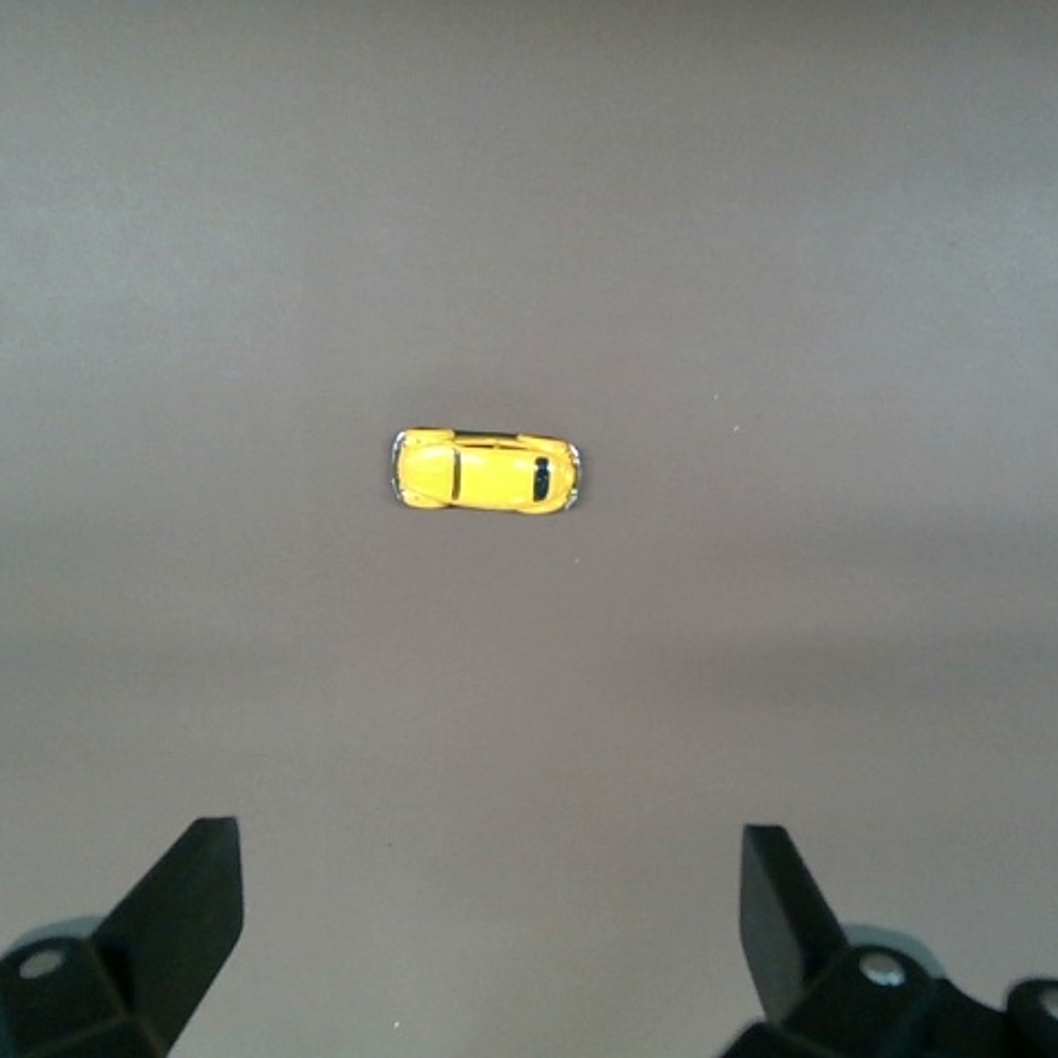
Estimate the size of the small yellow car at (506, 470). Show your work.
True size ≈ 11.0 cm
Endpoints: (392, 466), (577, 474)
Size in pixels = √((577 - 392)² + (474 - 466)²) = 185 px
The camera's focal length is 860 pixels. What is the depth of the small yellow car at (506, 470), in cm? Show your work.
Distance from the camera = focal length × true size / size in pixels = 860 × 11.0 / 185 = 51.1 cm
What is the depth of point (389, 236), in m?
0.504
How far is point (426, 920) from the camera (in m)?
0.587
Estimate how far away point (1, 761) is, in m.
0.560
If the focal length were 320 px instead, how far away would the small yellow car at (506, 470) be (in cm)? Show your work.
Distance from the camera = focal length × true size / size in pixels = 320 × 11.0 / 185 = 19.0 cm
